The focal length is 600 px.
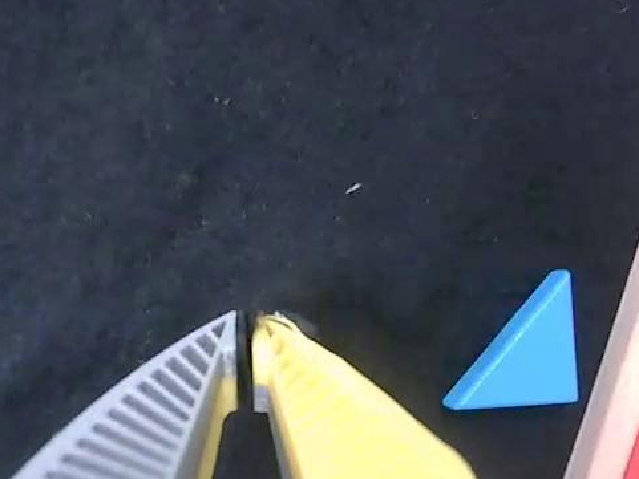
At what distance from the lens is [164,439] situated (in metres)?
0.09

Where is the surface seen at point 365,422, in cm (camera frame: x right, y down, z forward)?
(0.7, 2.9, 9.8)

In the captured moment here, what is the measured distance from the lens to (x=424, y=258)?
0.527ft

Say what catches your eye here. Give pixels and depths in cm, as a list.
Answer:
- blue triangle [524,358]: 16.0 cm

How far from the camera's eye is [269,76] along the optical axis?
6.13 inches

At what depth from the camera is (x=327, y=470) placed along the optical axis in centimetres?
8.8

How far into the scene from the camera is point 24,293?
14.3cm

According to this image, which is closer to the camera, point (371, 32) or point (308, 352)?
point (308, 352)

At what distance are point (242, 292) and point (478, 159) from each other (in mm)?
72

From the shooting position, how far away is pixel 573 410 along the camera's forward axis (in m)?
0.17

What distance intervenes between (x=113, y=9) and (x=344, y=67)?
2.38 inches

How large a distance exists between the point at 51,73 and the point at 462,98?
0.349 feet

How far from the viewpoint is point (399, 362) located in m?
0.16

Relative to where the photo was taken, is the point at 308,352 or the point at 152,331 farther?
the point at 152,331

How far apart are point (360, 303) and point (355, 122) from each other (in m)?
0.05

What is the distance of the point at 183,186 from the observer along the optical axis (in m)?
0.15

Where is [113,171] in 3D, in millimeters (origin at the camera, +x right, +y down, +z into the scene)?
(-51, -17, 148)

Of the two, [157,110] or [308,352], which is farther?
[157,110]
